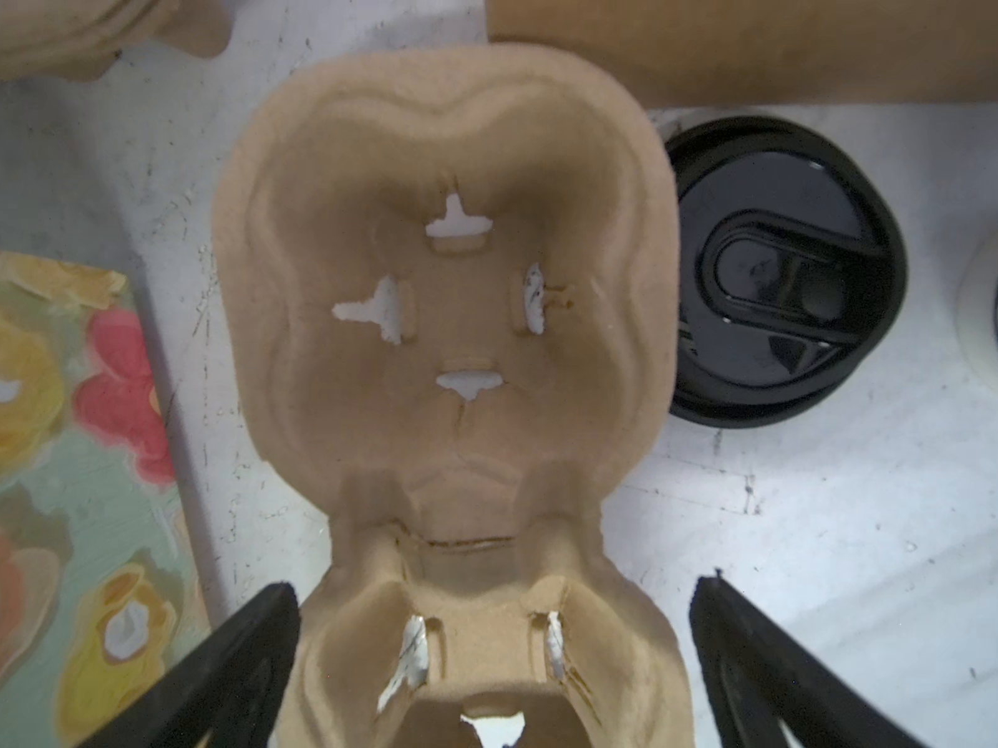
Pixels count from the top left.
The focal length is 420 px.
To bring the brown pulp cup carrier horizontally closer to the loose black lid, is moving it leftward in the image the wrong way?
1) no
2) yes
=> 2)
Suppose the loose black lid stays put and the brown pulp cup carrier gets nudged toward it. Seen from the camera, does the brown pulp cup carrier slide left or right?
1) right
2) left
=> 1)
